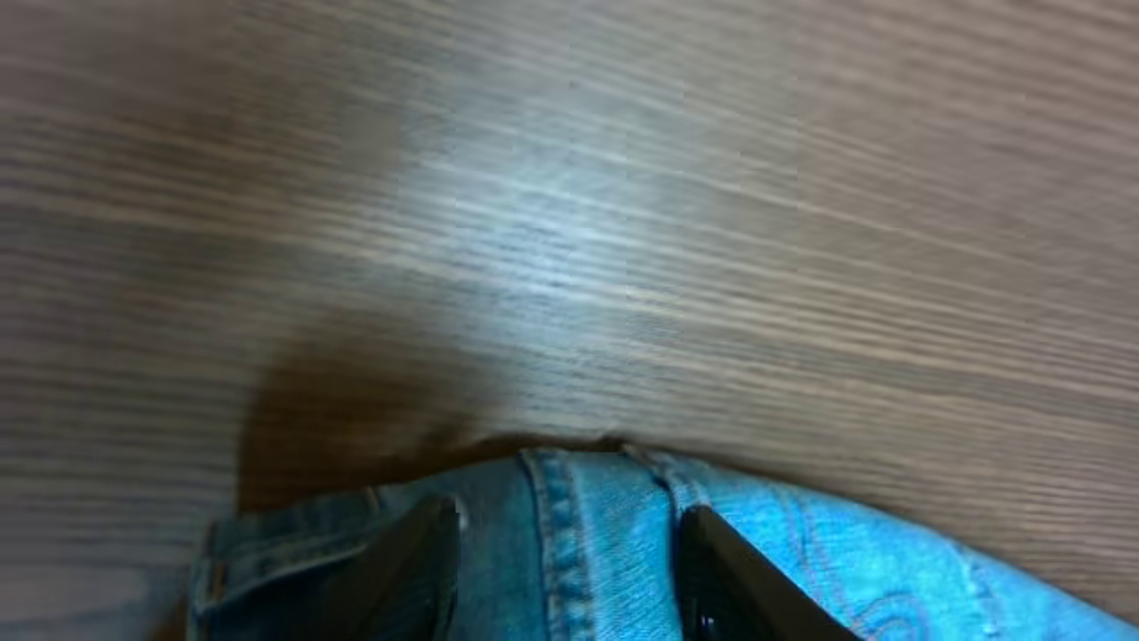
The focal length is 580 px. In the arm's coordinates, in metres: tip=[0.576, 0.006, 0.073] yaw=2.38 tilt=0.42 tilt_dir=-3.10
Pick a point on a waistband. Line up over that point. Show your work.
Waistband: at (588, 481)
Where the gripper would land: (490, 397)
Gap right in the image ≈ 0.019 m
Gap up in the image ≈ -0.013 m
Image right, in the arm's axes = (cos(yaw), sin(yaw)) = (cos(2.38), sin(2.38)) = (-0.724, 0.690)
Image up, in the arm's axes = (-sin(yaw), cos(yaw)) = (-0.690, -0.724)
Move = gap right × image right + gap up × image up = 0.019 × (-0.724, 0.690) + (-0.013) × (-0.690, -0.724) = (-0.005, 0.023) m
Target = tip + move = (0.576, 0.006) + (-0.005, 0.023) = (0.571, 0.029) m
Distance to move = √((-0.005)² + 0.023²) = 0.024 m
Already lined up (within 0.02 m)? 0.024 ≥ 0.02, so no
